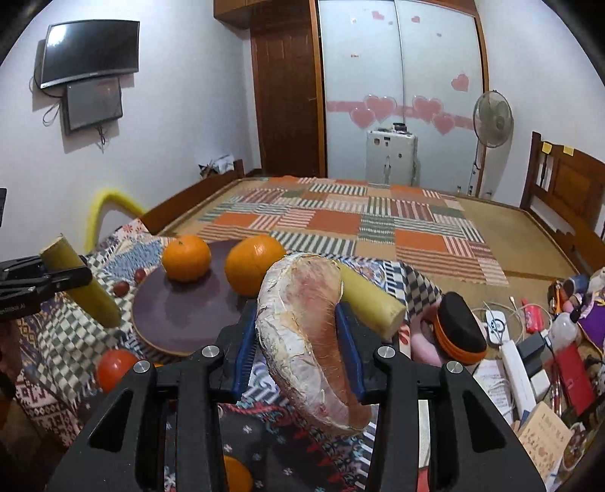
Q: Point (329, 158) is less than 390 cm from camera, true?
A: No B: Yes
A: B
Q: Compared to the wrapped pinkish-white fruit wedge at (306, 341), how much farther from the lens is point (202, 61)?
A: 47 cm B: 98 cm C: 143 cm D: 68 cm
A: C
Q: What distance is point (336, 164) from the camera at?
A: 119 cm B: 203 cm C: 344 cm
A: B
